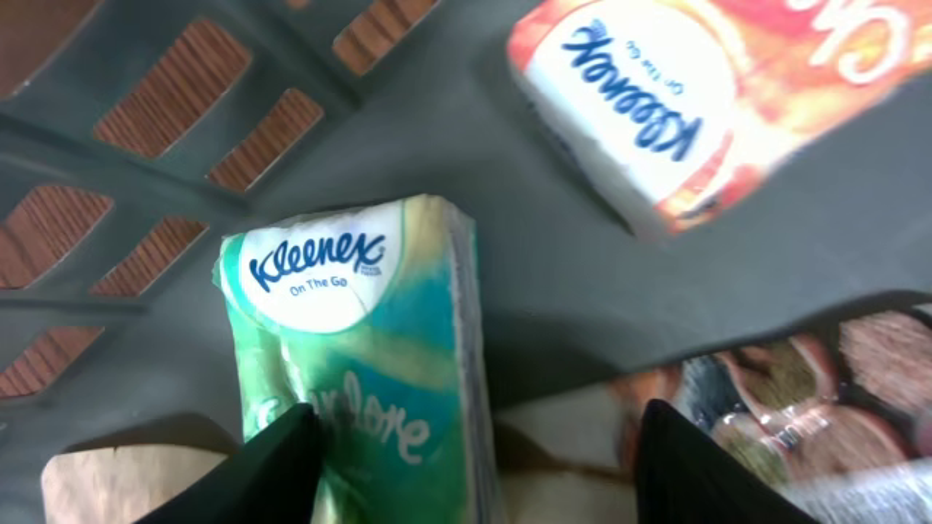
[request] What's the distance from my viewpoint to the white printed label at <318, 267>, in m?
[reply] Approximately 0.085 m
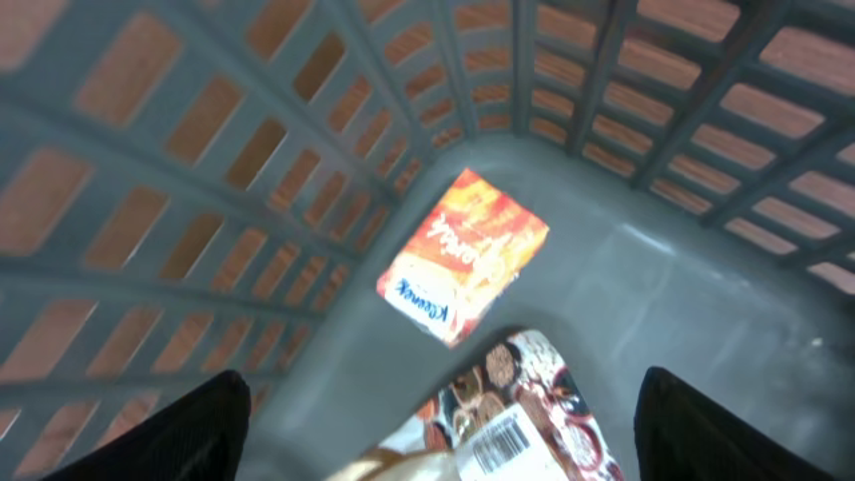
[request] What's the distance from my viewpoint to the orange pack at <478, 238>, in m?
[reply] Approximately 0.209 m
